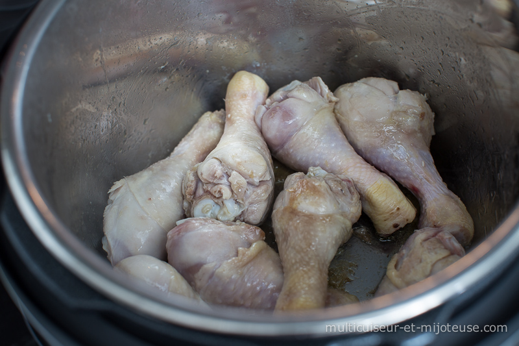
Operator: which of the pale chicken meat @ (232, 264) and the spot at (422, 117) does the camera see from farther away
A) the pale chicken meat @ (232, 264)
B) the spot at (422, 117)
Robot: B
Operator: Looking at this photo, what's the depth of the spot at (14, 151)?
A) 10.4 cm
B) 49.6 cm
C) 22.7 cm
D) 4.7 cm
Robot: C
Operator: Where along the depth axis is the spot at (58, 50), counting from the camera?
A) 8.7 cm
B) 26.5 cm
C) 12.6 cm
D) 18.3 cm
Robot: B
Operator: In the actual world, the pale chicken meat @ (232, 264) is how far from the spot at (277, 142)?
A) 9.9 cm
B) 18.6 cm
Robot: A
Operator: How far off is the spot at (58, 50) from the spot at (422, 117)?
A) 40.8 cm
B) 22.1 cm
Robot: B
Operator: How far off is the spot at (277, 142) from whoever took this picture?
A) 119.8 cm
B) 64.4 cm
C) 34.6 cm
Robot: C
